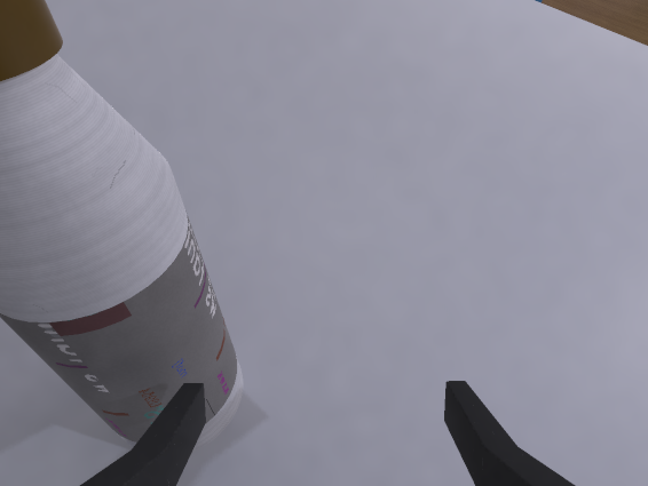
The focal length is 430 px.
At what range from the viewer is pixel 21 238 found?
0.279 ft

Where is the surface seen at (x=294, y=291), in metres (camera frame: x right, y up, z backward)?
(-0.015, -0.024, -0.219)

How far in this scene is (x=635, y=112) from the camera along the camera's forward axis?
331 millimetres

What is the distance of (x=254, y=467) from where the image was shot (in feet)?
0.528

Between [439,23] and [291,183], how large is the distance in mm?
312

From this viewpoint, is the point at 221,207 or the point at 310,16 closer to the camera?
the point at 221,207

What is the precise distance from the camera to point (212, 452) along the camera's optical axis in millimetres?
165

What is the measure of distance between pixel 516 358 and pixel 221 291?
5.66 inches

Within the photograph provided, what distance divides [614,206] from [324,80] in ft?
0.808

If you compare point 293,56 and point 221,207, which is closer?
point 221,207

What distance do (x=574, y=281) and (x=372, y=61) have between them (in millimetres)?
282

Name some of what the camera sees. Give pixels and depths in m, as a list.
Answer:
- bottle (80, 225): 0.088 m

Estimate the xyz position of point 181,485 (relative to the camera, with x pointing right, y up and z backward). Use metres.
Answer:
(-0.052, -0.089, -0.157)

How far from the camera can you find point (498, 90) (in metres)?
0.361

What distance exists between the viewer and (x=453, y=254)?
23.3 centimetres

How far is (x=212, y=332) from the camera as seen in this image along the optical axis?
141 millimetres

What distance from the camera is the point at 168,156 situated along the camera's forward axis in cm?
30.7

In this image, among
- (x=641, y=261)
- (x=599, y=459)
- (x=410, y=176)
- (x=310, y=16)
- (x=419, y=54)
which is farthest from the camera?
(x=310, y=16)
